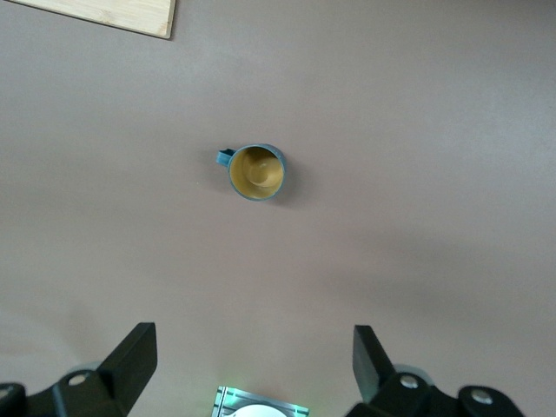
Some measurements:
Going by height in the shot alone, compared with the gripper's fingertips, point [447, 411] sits lower.
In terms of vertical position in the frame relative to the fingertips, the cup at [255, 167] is further up.
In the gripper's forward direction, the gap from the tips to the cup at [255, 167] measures 429 mm.
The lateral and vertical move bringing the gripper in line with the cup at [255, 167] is 27 mm left and 84 mm up.
